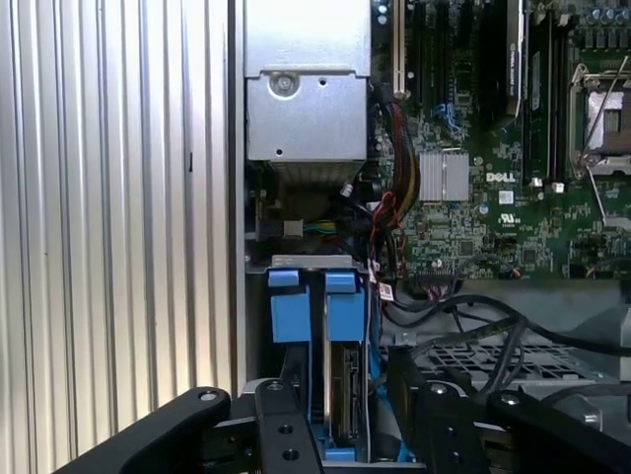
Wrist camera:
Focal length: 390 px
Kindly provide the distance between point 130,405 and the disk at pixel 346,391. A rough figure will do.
Somewhere around 243 mm.
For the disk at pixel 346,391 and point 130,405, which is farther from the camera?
It would be point 130,405.
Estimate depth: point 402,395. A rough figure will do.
Estimated at 119 mm.
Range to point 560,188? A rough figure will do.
It's 334 mm away.
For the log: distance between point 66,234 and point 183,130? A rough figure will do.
About 144 mm, straight-line.
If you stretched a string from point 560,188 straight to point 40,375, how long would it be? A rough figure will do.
Around 497 mm.
